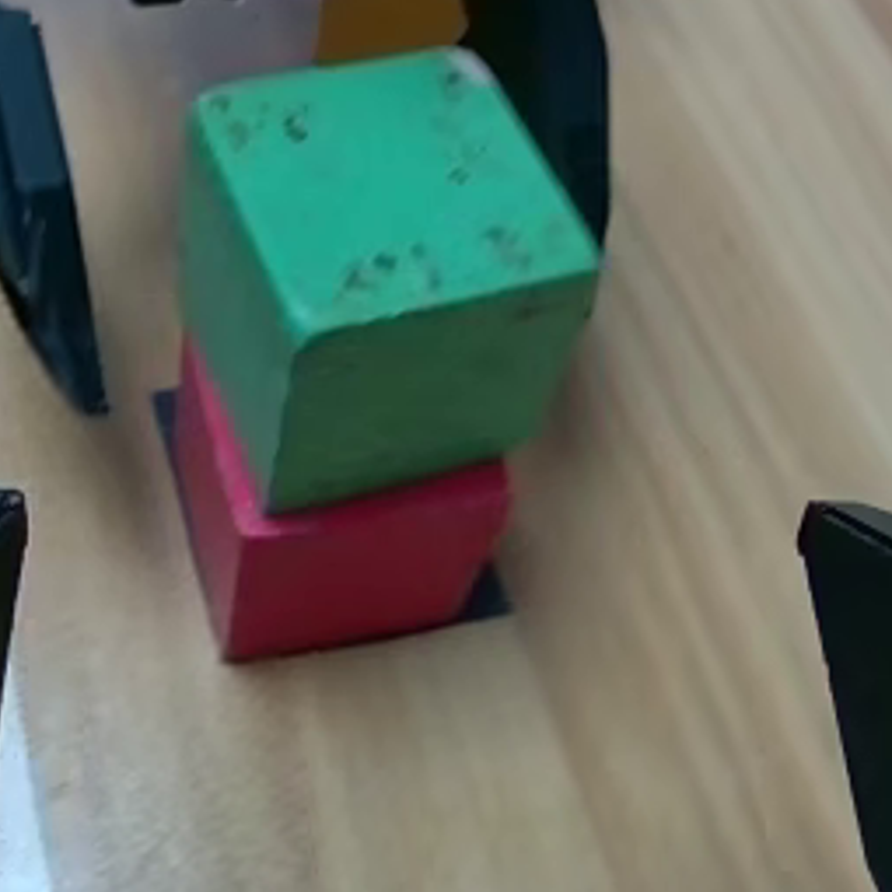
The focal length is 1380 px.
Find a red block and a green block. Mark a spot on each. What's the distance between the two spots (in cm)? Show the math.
Red block: at (337, 543), depth ≈ 19.2 cm
Green block: at (393, 274), depth ≈ 16.1 cm
Offset in the image plane ≈ 3.3 cm
Depth offset = 19.2 − 16.1 = 3.1 cm
Total distance = √(offset in the image plane² + depth offset²) = √(3.3² + 3.1²) = 4.5 cm
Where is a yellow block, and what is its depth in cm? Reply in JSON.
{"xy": [393, 12], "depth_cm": 25.8}
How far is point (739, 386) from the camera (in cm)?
26.1
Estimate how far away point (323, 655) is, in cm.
22.0
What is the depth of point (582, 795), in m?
0.212
